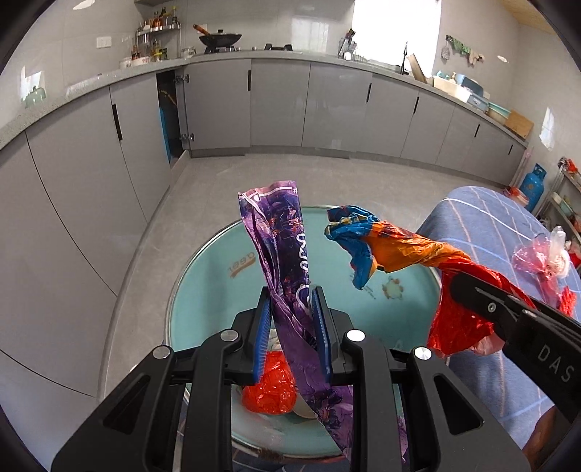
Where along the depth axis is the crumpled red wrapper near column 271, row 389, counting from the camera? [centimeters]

17.8 centimetres

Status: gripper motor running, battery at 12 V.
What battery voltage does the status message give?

The battery is at 12 V.

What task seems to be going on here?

Sorting wrappers with a basin

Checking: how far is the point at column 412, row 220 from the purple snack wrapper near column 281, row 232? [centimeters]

133.4 centimetres

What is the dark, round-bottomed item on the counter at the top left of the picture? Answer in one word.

Wok

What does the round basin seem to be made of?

Plastic

